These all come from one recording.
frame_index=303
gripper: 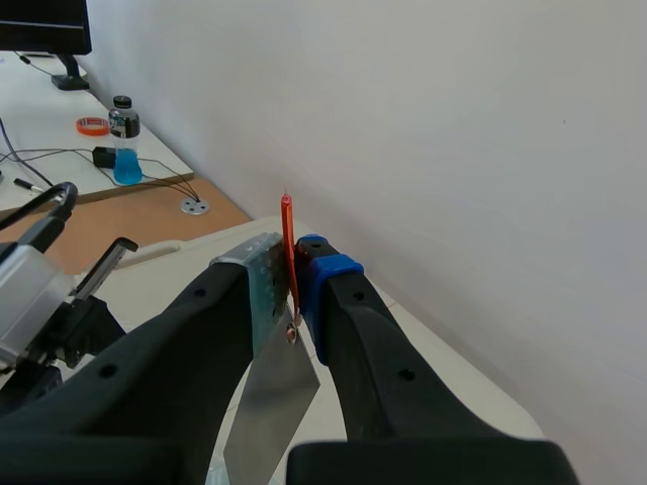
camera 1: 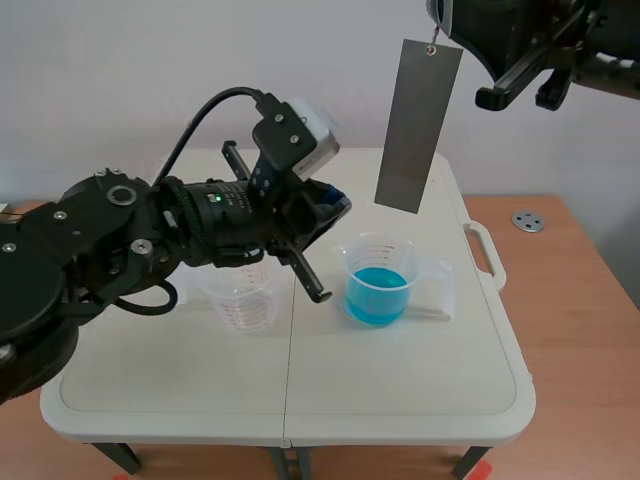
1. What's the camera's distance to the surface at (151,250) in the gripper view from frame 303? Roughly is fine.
59cm
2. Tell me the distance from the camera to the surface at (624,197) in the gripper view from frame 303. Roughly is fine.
48cm
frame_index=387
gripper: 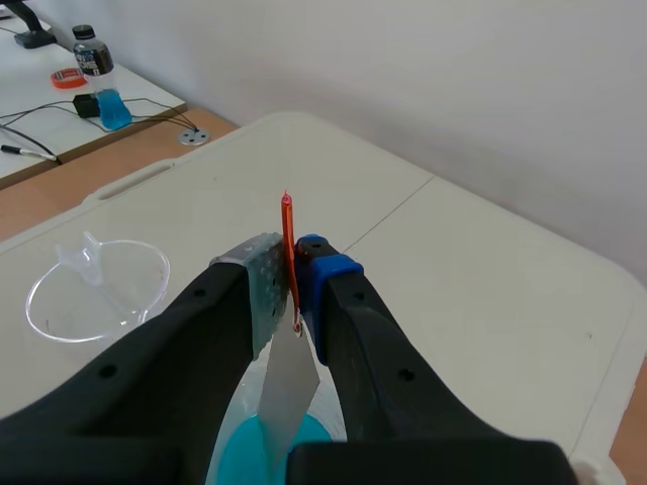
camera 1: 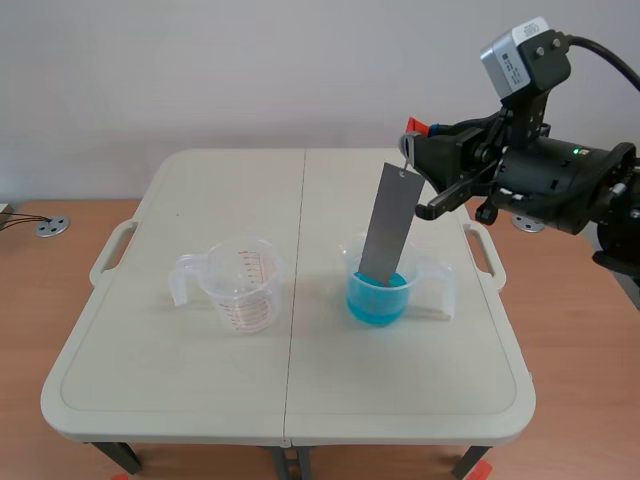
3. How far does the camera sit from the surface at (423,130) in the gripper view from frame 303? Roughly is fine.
64cm
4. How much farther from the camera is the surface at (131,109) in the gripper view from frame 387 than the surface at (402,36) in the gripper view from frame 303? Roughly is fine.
39cm
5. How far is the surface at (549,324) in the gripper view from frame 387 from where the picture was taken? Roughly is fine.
37cm
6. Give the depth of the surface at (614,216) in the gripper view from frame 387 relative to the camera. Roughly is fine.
53cm
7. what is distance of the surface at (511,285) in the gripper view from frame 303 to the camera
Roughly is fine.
62cm
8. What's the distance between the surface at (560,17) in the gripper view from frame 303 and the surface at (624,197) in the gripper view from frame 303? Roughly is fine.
23cm
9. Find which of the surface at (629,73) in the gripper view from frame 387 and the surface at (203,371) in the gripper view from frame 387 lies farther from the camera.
the surface at (629,73) in the gripper view from frame 387
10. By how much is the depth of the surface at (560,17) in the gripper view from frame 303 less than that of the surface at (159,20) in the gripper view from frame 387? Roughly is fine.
48cm
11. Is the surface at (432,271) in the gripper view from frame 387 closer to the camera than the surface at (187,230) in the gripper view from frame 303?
yes
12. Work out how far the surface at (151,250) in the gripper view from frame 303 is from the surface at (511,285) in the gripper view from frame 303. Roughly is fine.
56cm
